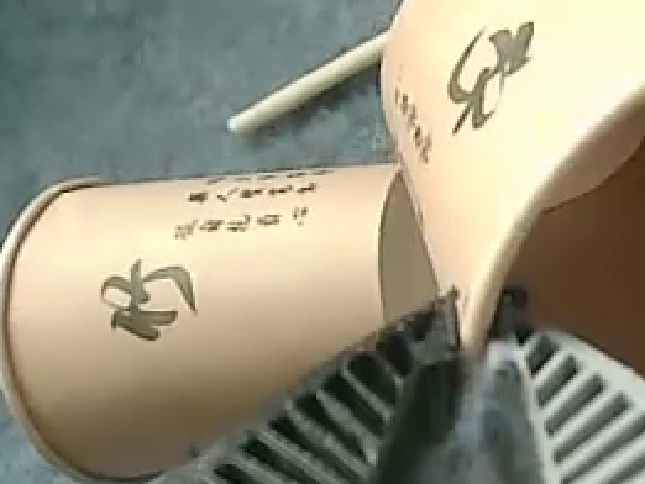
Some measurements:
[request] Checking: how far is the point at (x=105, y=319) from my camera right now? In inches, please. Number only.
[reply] 9.8
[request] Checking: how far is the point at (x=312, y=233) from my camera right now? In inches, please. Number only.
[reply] 9.1
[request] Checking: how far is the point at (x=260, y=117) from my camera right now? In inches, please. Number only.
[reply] 12.1
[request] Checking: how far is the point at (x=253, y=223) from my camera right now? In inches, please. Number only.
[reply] 9.4
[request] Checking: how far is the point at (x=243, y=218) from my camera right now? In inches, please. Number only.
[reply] 9.5
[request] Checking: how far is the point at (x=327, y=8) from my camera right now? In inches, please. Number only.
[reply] 11.9
